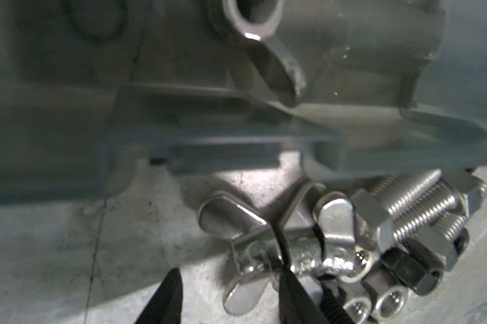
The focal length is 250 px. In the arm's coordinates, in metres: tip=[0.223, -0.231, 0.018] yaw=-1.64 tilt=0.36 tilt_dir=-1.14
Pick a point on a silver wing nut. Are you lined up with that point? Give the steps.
Silver wing nut: at (249, 256)
Where the gripper would land: (218, 256)
Error right in the image ≈ 0.007 m
Error up in the image ≈ 0.011 m
Image right, in the arm's axes = (cos(yaw), sin(yaw)) = (cos(-1.64), sin(-1.64)) = (-0.069, -0.998)
Image up, in the arm's axes = (-sin(yaw), cos(yaw)) = (0.998, -0.069)
Move = error right × image right + error up × image up = 0.007 × (-0.069, -0.998) + 0.011 × (0.998, -0.069) = (0.010, -0.008) m
New position = tip + move = (0.223, -0.231) + (0.010, -0.008) = (0.233, -0.239) m
Distance to move = √(0.010² + (-0.008)²) = 0.013 m
Lined up (within 0.02 m)? 0.013 < 0.02, so yes
